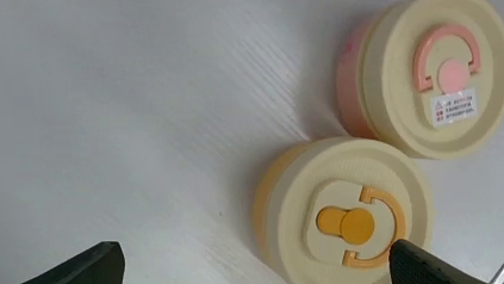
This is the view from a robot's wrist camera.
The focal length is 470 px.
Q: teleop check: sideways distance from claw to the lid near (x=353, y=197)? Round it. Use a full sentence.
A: The lateral move that lines the hand up with the lid near (x=353, y=197) is 7 cm to the right.
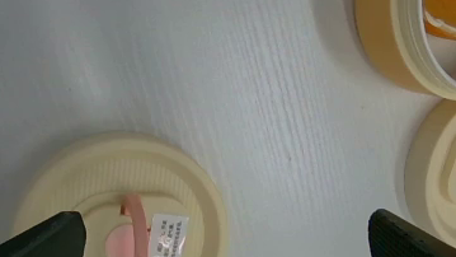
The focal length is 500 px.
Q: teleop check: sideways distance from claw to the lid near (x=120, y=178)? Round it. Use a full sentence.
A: The lateral move that lines the hand up with the lid near (x=120, y=178) is 5 cm to the left.
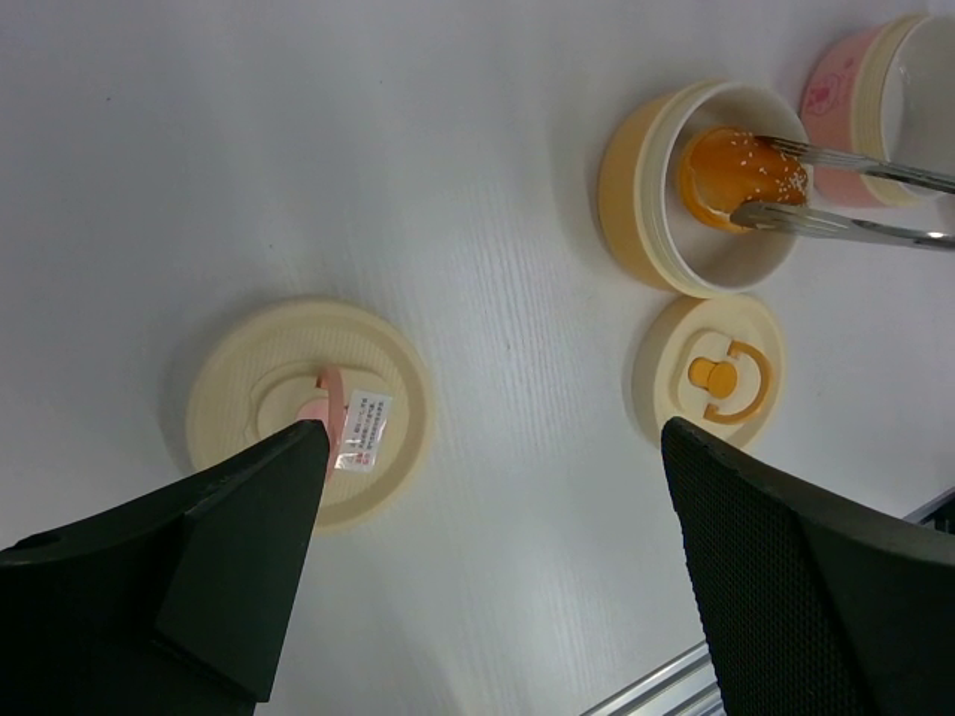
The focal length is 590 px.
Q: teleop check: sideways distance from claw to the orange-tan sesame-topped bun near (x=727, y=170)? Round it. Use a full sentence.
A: The lateral move that lines the hand up with the orange-tan sesame-topped bun near (x=727, y=170) is 12 cm to the right.
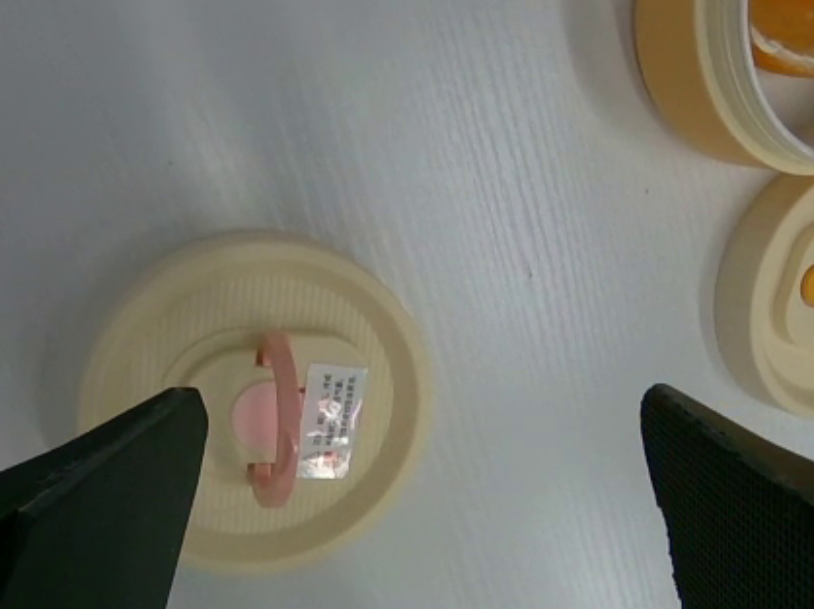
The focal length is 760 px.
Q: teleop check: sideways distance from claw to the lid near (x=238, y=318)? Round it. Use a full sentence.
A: The lateral move that lines the hand up with the lid near (x=238, y=318) is 6 cm to the left.
